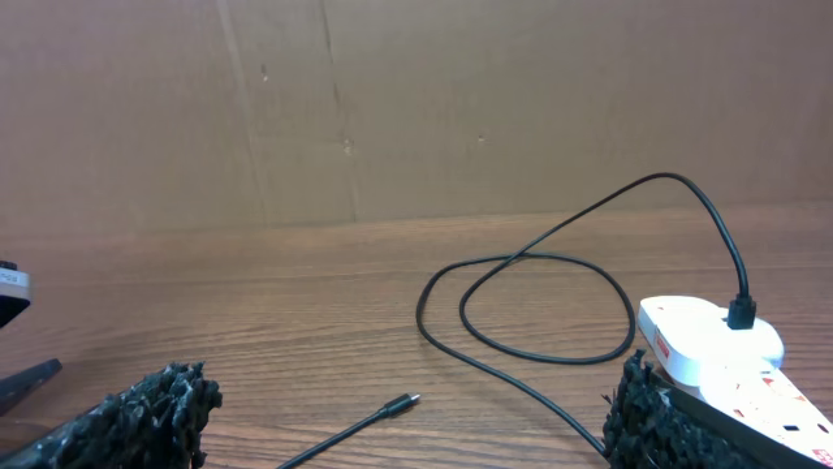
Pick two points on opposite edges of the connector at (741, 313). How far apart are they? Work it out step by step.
Physical span ~ 2.3 cm
Endpoints: (739, 328), (744, 296)
Span in the image = sqrt((744 - 739)**2 + (328 - 296)**2) = 32 px
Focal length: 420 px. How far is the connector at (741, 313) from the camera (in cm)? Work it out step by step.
Depth = focal length * physical span / span in the image = 420 * 2.3 / 32 = 30.2 cm
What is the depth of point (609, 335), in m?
0.373
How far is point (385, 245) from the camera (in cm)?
57.8
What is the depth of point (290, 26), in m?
0.557
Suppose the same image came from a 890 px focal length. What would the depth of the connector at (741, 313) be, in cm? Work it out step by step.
Depth = focal length * physical span / span in the image = 890 * 2.3 / 32 = 64.0 cm
